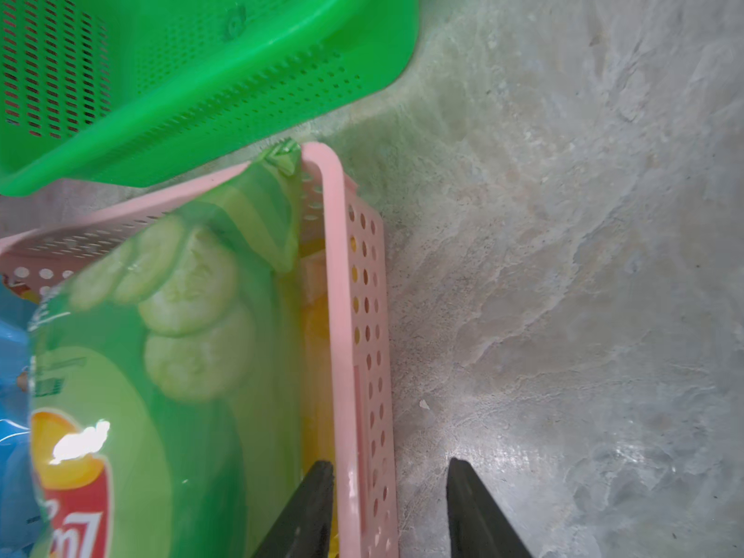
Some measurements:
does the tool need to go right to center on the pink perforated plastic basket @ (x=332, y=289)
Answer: no
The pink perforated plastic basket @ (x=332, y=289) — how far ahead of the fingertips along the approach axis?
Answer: About 5 cm.
